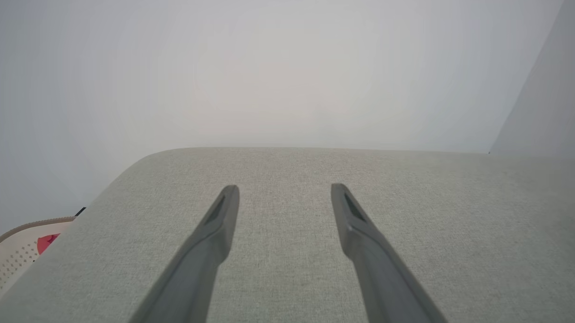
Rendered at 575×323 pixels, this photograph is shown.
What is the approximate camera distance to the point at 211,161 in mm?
418

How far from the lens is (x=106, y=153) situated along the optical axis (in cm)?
65.1

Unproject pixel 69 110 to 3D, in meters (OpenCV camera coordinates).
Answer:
(-0.557, -0.130, 0.561)

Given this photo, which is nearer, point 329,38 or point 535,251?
point 535,251

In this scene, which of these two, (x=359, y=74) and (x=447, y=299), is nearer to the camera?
(x=447, y=299)

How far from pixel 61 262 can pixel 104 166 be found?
0.527 metres

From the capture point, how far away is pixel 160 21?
47.8cm

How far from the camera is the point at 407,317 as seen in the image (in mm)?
56

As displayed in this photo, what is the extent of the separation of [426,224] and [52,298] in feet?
1.344

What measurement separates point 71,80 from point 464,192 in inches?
33.03

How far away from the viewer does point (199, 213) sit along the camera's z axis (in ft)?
0.995

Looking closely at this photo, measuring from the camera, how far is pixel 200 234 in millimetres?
74

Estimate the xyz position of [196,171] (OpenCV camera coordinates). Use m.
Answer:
(-0.153, 0.017, 0.388)

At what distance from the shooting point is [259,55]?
538mm

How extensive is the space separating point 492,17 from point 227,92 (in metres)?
0.683

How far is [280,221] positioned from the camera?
290mm

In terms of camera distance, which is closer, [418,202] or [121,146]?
[418,202]
